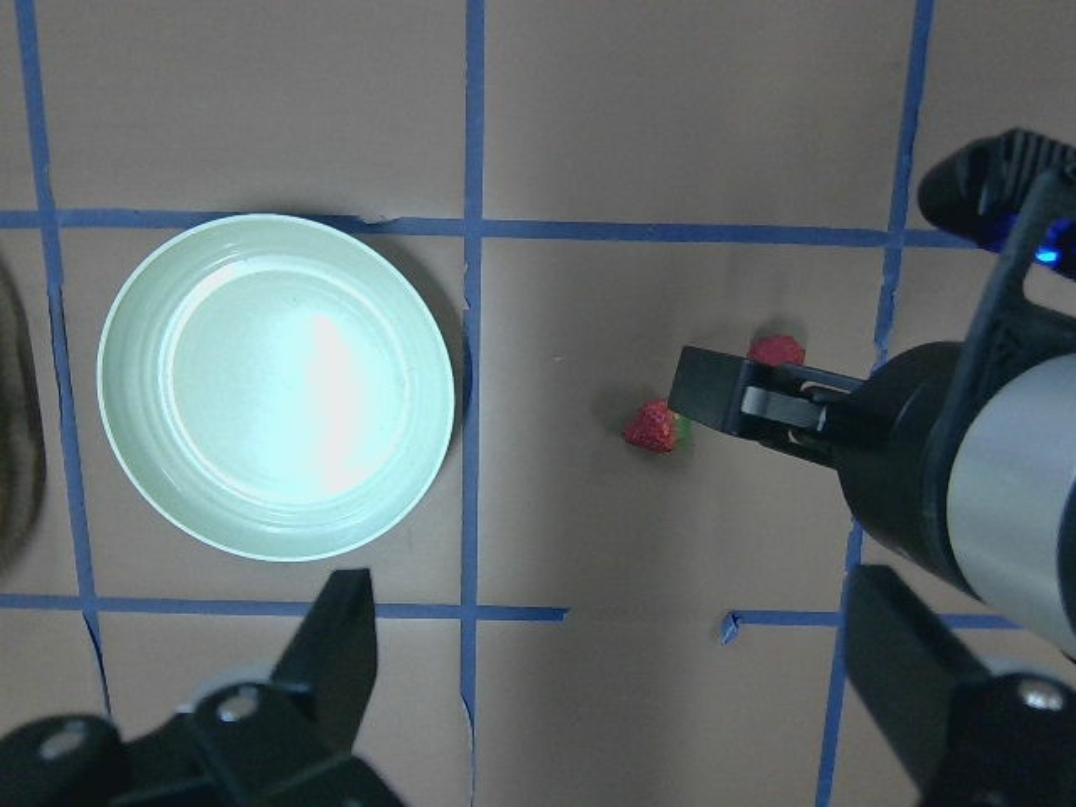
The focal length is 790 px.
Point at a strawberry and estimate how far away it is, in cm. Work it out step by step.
Pixel: (656, 429)
Edge pixels: (637, 413), (674, 447)
Size in the image = √((674 - 637)² + (447 - 413)²) = 50 px
True size ≈ 2.9 cm
Depth = focal length × true size / size in the image = 790 × 2.9 / 50 = 45.8 cm
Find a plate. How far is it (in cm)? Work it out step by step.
Pixel: (278, 390)
Edge pixels: (98, 387), (453, 387)
Size in the image = 453 - 98 = 355 px
True size ≈ 19.4 cm
Depth = focal length × true size / size in the image = 790 × 19.4 / 355 = 43.2 cm
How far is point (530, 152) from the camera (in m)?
0.425
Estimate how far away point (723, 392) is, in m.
0.287
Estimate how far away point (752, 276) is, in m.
0.442
